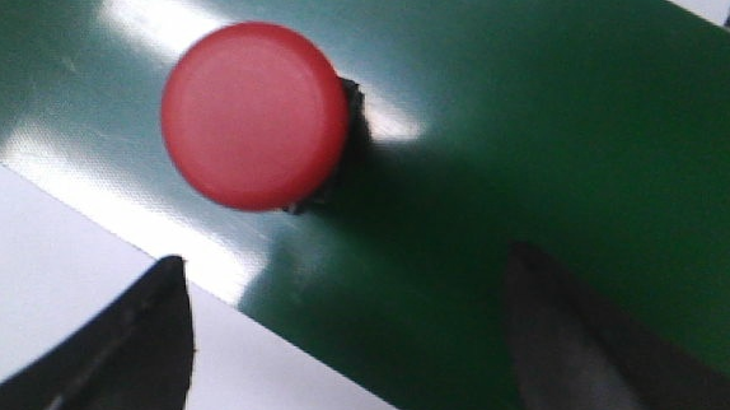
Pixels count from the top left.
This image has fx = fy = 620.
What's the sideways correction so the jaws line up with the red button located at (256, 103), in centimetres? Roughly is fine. Best guess: 2 centimetres left.
